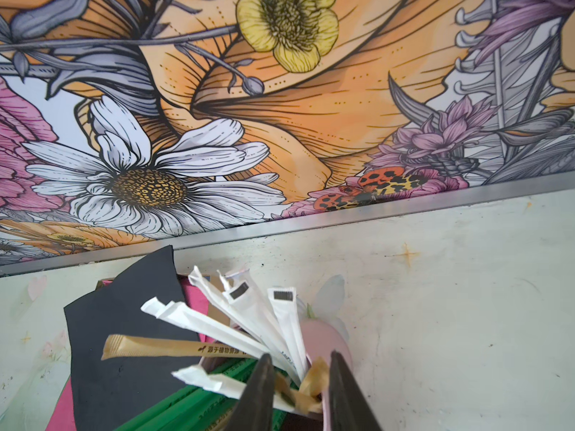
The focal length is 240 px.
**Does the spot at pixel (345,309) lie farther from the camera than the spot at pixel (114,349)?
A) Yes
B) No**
A

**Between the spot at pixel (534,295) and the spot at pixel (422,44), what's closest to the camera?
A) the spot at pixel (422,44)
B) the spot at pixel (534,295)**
A

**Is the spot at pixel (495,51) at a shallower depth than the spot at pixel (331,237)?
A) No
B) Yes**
B

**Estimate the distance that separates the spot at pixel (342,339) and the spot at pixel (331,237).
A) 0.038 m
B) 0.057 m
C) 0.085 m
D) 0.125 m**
D

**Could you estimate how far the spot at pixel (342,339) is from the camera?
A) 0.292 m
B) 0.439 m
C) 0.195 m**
A

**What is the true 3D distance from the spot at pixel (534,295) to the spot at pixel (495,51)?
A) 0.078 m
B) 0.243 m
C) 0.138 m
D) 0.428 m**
B

